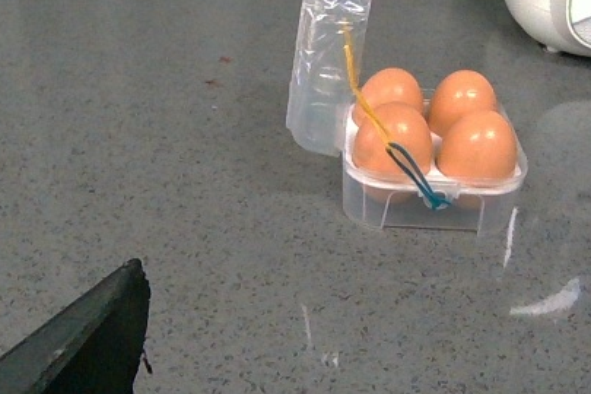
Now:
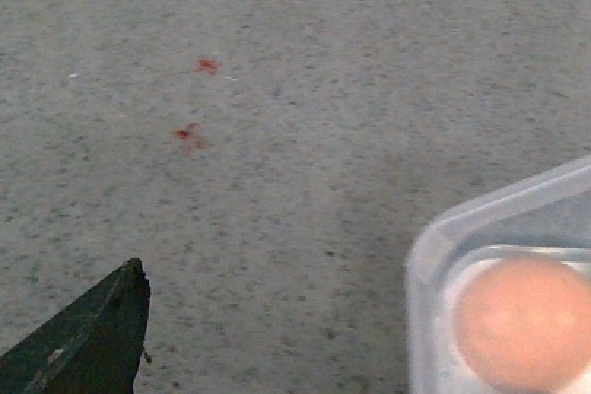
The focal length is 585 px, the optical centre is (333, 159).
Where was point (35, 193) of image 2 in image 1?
[156, 99]
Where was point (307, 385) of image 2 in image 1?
[305, 166]
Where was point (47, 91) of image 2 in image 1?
[163, 66]
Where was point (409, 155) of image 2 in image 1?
hidden
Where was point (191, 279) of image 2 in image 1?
[243, 130]
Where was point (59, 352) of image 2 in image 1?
on the gripper
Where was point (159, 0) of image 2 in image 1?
[230, 37]
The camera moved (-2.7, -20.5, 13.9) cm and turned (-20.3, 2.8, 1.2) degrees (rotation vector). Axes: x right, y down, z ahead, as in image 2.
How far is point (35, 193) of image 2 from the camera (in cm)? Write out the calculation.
In image 1: (156, 99)
Lens distortion: small
With the camera's turn undone = (156, 99) rotated by (20.3, -2.8, -1.2) degrees = (99, -127)
Disparity in y = -127 - 193 = -320 px
Pixels from centre = -127 - 159 = -286 px
Depth = (focal length * move down - pixels from centre * move ahead) / disparity = (585 * (-20.5) - (-286) * 13.9) / (-320) = (-11992.5 - (-3975.4)) / (-320) = -8017.1 / (-320) = 25.1 cm
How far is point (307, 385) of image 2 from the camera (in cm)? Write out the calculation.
In image 1: (305, 166)
Lens distortion: small
With the camera's turn undone = (305, 166) rotated by (20.3, -2.8, -1.2) degrees = (271, -49)
Disparity in y = -49 - 385 = -434 px
Pixels from centre = -49 - 159 = -208 px
Depth = (focal length * move down - pixels from centre * move ahead) / disparity = (585 * (-20.5) - (-208) * 13.9) / (-434) = (-11992.5 - (-2891.2)) / (-434) = -9101.3 / (-434) = 21.0 cm
